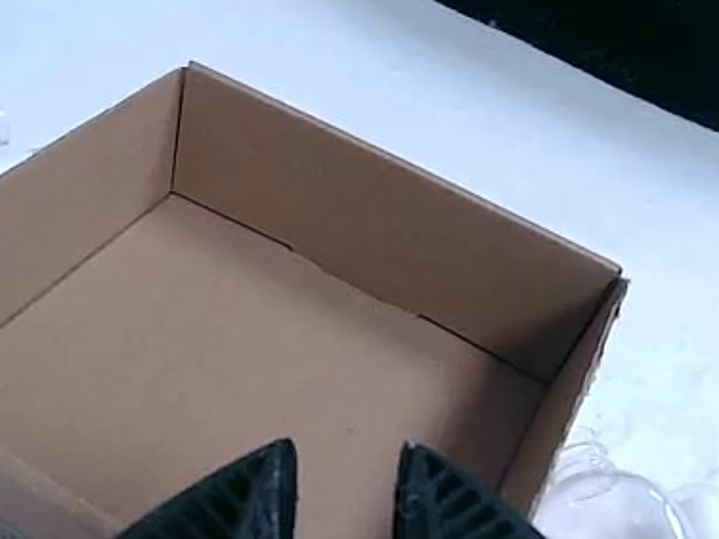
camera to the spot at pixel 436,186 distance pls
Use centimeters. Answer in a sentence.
From the viewpoint of this photo, the spot at pixel 436,186 is 25.5 centimeters away.
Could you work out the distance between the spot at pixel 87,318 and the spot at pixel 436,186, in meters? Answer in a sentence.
The estimated distance from the spot at pixel 436,186 to the spot at pixel 87,318 is 0.112 meters.
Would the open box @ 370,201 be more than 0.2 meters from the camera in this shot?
yes
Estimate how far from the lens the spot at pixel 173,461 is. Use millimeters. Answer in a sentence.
The spot at pixel 173,461 has a depth from the camera of 230 millimeters.
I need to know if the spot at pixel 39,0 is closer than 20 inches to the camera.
yes
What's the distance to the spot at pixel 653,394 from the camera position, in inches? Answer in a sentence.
The estimated depth of the spot at pixel 653,394 from the camera is 11.7 inches.
